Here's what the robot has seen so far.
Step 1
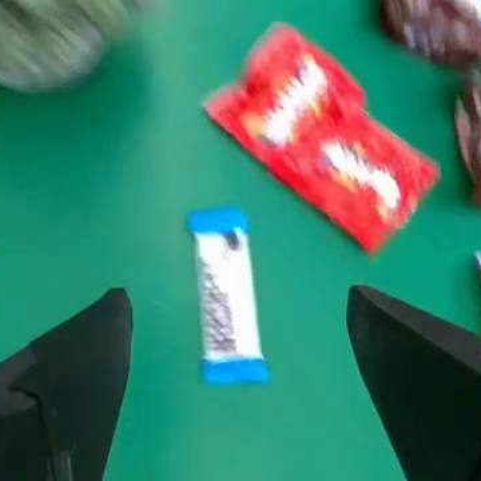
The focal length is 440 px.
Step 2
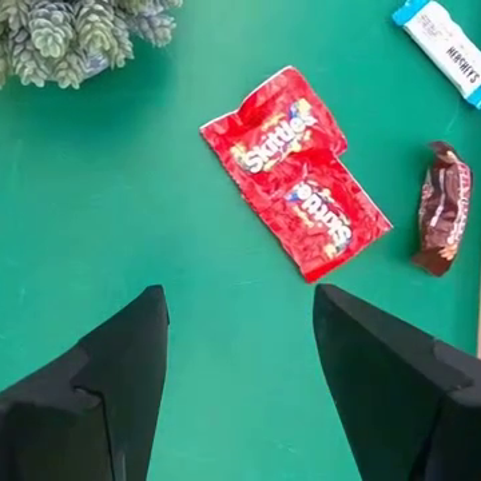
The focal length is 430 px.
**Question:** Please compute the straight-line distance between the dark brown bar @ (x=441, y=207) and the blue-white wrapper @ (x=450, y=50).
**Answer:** 0.120 m

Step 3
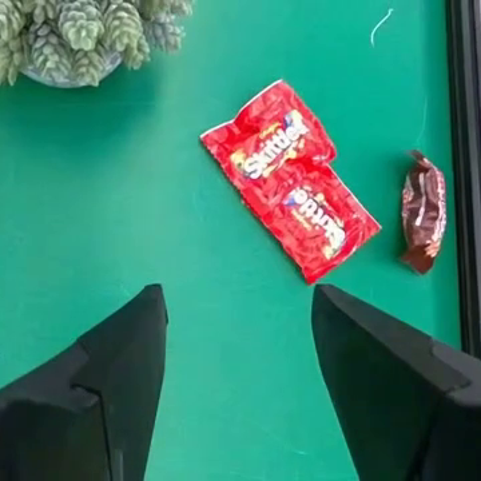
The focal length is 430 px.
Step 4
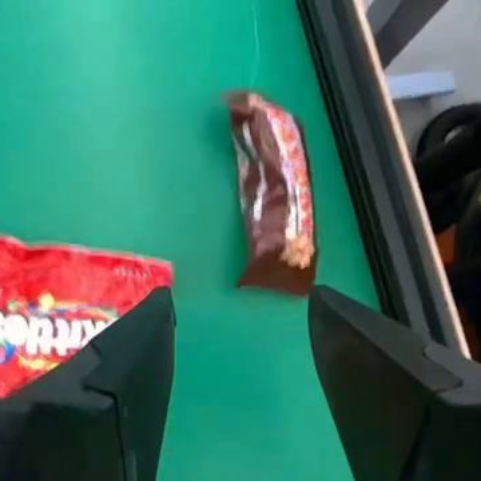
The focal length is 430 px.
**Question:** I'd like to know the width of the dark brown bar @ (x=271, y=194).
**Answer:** 0.030 m

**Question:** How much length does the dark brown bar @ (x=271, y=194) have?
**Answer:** 0.081 m

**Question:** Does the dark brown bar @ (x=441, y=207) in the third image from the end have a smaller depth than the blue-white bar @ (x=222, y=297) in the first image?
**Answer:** no

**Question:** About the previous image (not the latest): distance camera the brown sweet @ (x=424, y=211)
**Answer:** 0.321 m

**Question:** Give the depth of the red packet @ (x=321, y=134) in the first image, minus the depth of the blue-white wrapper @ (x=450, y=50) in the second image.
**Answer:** -0.044 m

